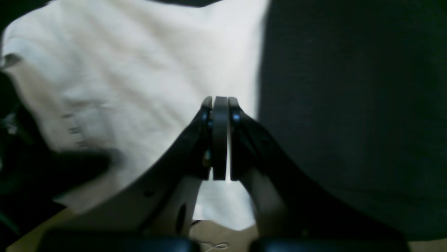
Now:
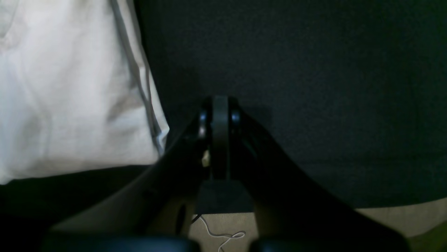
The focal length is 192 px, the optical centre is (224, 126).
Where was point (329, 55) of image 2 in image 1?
[403, 100]
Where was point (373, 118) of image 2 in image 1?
[427, 163]
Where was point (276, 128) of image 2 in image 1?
[337, 153]
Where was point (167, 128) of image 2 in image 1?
hidden
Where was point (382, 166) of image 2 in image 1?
[423, 207]
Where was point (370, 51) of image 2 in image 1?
[439, 105]
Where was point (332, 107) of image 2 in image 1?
[394, 146]
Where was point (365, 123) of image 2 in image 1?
[419, 166]
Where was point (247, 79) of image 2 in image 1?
[325, 104]
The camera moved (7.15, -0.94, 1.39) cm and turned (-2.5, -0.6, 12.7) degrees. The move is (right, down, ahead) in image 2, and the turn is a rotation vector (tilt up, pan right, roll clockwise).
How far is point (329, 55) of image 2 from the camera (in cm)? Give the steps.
In image 1: (403, 100)
Lens distortion: small
Corrected for the turn = (403, 100) rotated by (2.5, 0.6, -12.7) degrees = (398, 51)
Shift in x = 398 - 329 = 69 px
Pixels from centre = 398 - 224 = 174 px
Depth = (focal length · move right - pixels from centre · move ahead) / shift = (192 · 7.15 - 174 · 1.39) / 69 = (1372.8 - 241.86) / 69 = 1130.94 / 69 = 16.4 cm
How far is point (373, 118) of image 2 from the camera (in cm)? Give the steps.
In image 1: (427, 163)
Lens distortion: too large to triangulate
Estimated depth ≈ 16.9 cm
